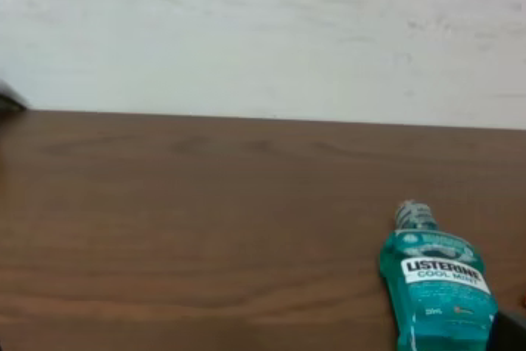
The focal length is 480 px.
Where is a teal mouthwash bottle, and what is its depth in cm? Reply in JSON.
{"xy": [430, 263], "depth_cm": 33.8}
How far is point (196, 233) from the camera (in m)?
0.406
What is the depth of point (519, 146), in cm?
61.7
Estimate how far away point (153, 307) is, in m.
0.330
